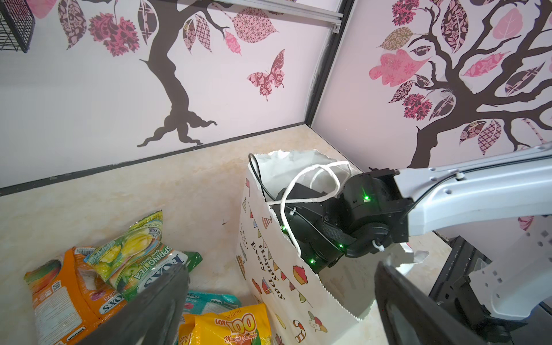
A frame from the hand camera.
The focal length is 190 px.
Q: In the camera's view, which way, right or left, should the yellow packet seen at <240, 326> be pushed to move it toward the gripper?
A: right
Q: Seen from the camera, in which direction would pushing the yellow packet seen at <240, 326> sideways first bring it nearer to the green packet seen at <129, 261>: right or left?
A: left
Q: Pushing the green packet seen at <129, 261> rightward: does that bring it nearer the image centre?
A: yes
